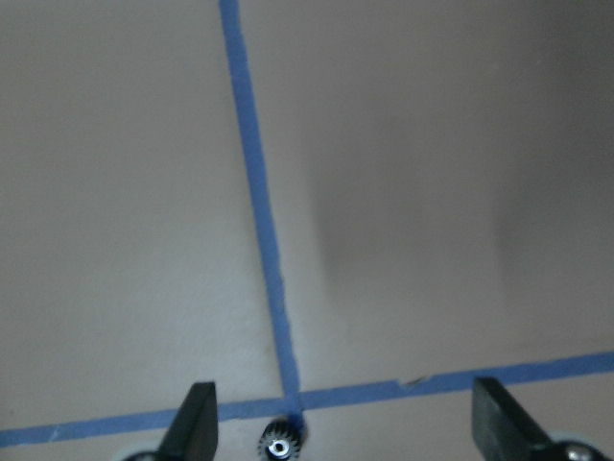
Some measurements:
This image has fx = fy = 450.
required lateral move for the small black bearing gear at (280, 441):
left
gripper approach distance the small black bearing gear at (280, 441) (cm):
6.5
Own-frame vertical fingertip shift toward the small black bearing gear at (280, 441):
down
